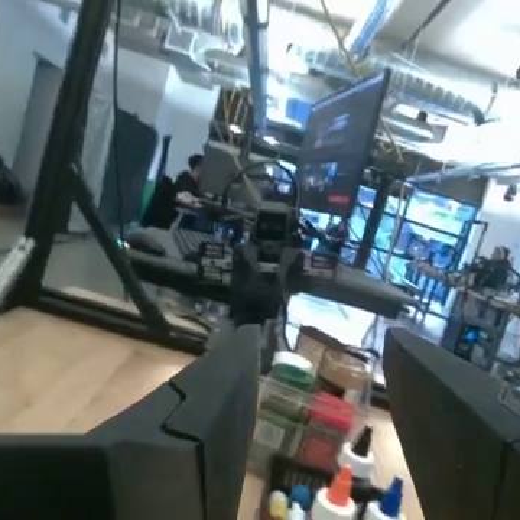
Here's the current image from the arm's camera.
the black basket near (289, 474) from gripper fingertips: 36.6 centimetres
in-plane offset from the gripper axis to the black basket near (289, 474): left by 0.9 centimetres, down by 27.7 centimetres
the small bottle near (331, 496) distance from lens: 31.1 centimetres
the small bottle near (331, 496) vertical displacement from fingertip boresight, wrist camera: down by 19.9 centimetres
